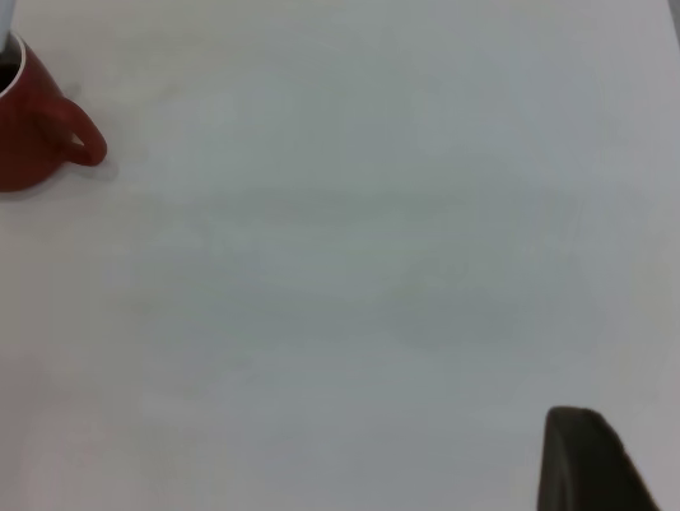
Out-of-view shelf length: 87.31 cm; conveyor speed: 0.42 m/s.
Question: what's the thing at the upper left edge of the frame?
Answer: a red mug

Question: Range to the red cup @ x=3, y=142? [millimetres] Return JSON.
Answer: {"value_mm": 516}

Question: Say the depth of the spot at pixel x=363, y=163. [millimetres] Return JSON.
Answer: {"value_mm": 574}

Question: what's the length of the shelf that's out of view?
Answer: The out-of-view shelf is 87.31 cm long.

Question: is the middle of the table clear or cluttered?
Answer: The middle of the table is clear.

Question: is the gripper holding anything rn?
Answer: No, nothing is visible in the gripper's grasp.

